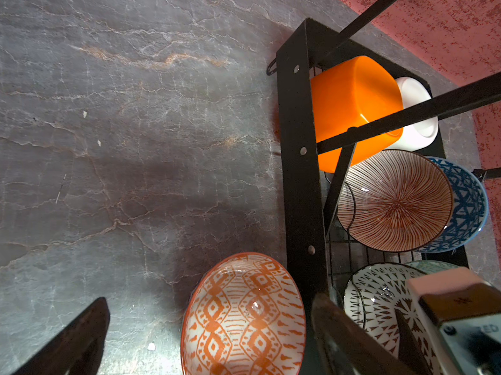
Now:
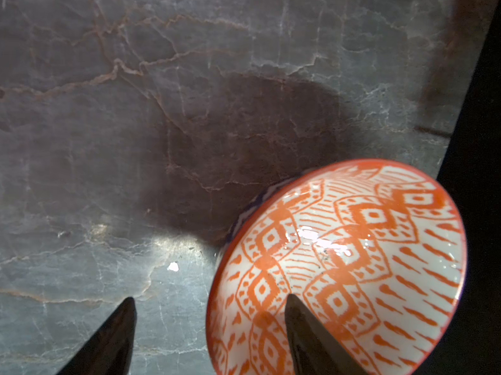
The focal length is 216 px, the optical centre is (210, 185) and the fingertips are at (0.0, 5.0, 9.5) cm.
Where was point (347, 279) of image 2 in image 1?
[262, 324]
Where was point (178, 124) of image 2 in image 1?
[150, 247]
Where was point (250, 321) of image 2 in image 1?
[208, 370]
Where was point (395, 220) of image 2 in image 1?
[270, 279]
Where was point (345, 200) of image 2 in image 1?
[247, 274]
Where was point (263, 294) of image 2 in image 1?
[214, 350]
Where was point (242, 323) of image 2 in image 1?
[203, 372]
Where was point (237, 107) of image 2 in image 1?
[182, 232]
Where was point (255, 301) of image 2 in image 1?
[210, 356]
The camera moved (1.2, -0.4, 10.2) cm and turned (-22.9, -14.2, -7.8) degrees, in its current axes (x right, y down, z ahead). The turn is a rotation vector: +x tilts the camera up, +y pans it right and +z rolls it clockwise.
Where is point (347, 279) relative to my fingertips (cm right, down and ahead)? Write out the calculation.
In image 1: (262, 324)
Lens distortion: small
With the camera's turn undone = (262, 324) rotated by (22.9, 14.2, 7.8) degrees = (297, 237)
Shift in x = 297 - 347 = -50 px
Pixels from centre = 297 - 210 = 87 px
Depth = (focal length × move right - pixels from centre × move ahead) / shift = (216 × 1.2 - 87 × 10.2) / (-50) = (259.2 - 887.4) / (-50) = -628.2 / (-50) = 12.6 cm
Right of the camera ≈ 8.0 cm
Down from the camera ≈ 5.2 cm
From the fingertips = (right, down, depth) - fingertips = (8.0, 5.2, 12.6) - (0.0, 5.0, 9.5) = (8.0, 0.2, 3.1) cm
Between the fingers? no
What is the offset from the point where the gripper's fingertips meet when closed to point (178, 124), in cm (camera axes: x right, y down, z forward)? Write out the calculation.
In image 1: (150, 247)
Lens distortion: small, but non-square pixels can throw off triangulation
Depth by eye ≈ 11.6 cm
Right of the camera ≈ -1.8 cm
Down from the camera ≈ -3.1 cm
From the fingertips = (right, down, depth) - fingertips = (-1.8, -3.1, 11.6) - (0.0, 5.0, 9.5) = (-1.8, -8.1, 2.1) cm
Between the fingers? no
